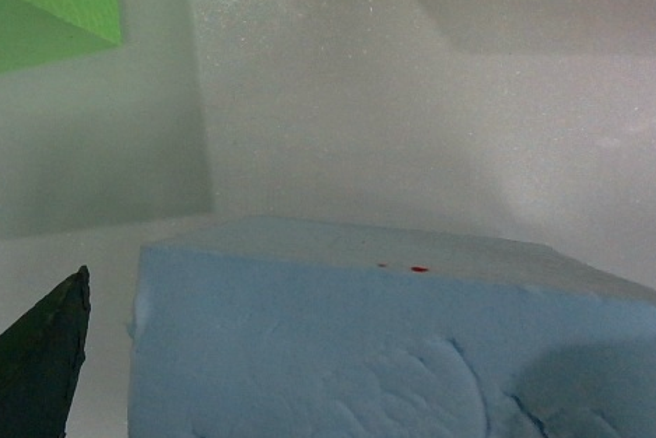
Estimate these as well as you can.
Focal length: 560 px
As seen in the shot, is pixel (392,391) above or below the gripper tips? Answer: Pixel (392,391) appears below the gripper tips in the shot.
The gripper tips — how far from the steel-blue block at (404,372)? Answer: I estimate 3.9 cm.
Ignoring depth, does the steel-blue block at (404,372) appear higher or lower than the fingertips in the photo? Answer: The steel-blue block at (404,372) is lower in the photo.
